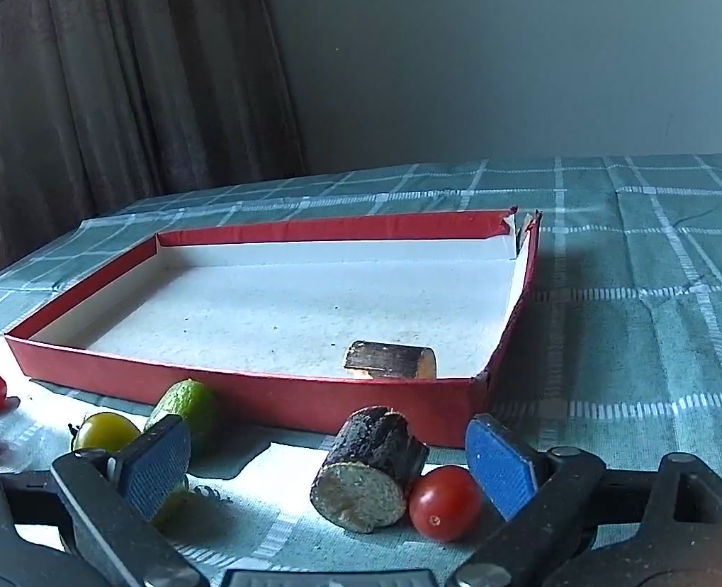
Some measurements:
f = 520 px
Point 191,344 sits 0.320 meters from the camera.
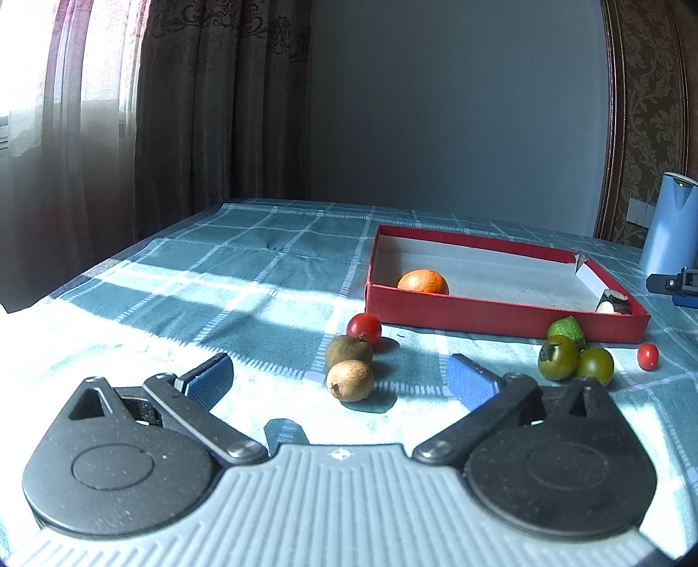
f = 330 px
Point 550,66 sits 0.838 meters from the camera.
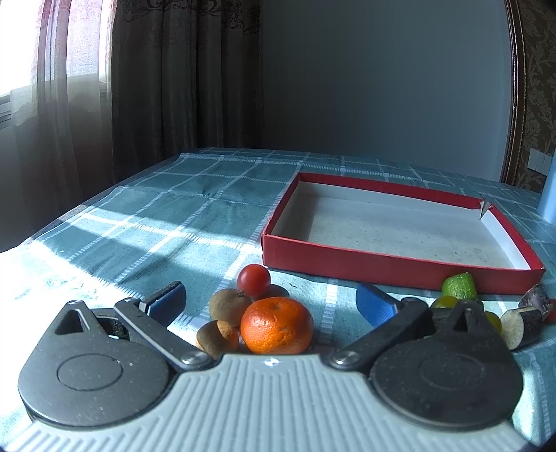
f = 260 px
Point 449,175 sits 0.546 meters from the camera.
